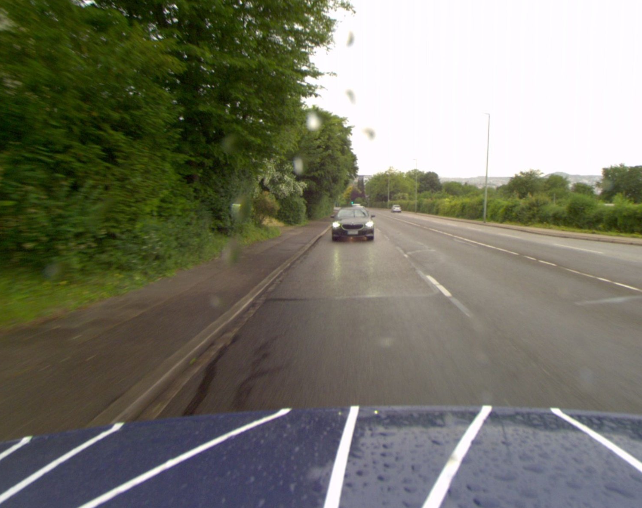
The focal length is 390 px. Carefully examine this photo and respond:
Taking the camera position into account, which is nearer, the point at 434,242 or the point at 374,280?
the point at 374,280

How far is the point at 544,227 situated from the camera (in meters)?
22.8

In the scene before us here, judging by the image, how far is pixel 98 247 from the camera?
7058mm

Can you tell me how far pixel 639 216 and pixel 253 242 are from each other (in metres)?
19.1

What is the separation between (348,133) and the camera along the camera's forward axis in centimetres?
5229

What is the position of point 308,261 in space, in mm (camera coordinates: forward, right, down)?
(11960, -320, 200)

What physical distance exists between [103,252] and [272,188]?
19.7m

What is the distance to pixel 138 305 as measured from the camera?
21.2 feet

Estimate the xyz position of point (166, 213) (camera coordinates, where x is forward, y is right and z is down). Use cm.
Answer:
(889, -334, -93)

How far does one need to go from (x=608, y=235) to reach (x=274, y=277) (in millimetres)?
16941

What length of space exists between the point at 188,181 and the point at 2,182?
249 inches

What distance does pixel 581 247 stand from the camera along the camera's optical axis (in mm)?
11867

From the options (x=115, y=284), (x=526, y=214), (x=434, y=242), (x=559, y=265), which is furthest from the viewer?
(x=526, y=214)

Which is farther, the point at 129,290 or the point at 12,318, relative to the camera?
the point at 129,290

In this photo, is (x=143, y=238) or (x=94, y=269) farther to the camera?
(x=143, y=238)

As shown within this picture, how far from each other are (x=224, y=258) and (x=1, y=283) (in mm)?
5617

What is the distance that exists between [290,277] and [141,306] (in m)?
3.73

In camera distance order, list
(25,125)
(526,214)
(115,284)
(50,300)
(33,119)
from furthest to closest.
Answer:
(526,214), (115,284), (50,300), (33,119), (25,125)

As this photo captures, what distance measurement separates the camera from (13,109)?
522 cm

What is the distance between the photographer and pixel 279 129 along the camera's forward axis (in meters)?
12.0

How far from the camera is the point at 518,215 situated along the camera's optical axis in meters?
31.6

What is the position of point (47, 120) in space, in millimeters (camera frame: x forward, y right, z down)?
(5400, -3602, -1790)

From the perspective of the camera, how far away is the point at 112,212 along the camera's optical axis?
260 inches
